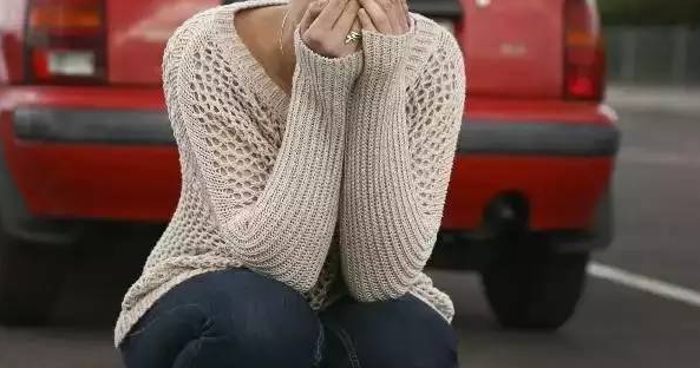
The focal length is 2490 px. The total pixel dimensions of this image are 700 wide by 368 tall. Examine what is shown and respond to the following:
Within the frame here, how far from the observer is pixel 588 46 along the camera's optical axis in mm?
7719

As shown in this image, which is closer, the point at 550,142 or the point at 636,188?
the point at 550,142

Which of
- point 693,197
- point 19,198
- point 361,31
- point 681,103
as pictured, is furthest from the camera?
point 681,103

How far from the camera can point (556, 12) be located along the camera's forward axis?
767 centimetres

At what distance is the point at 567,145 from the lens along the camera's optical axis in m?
7.52

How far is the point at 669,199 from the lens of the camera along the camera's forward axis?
15.2 metres

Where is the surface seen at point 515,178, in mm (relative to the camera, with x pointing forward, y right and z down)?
(7473, 494, -16)

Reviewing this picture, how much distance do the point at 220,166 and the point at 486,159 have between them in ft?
11.2

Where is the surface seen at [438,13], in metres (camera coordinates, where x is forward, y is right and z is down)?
(7.48, 0.27, -0.51)

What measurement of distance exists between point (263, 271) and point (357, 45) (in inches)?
16.4

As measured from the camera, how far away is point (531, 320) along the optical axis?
815 centimetres

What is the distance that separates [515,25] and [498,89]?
0.20 metres

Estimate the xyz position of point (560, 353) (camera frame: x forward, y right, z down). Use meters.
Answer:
(7.59, 0.64, 0.51)

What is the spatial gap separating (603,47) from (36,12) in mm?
1874

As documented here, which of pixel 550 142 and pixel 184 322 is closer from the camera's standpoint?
pixel 184 322

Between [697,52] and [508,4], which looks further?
[697,52]

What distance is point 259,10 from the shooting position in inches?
166

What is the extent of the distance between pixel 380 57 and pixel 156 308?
0.61 meters

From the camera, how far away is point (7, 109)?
24.1 feet

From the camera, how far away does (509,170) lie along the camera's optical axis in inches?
294

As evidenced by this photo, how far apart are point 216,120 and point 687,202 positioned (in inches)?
439

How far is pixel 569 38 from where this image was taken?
7686 millimetres

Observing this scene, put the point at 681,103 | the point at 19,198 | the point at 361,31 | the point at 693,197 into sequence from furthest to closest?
the point at 681,103 → the point at 693,197 → the point at 19,198 → the point at 361,31
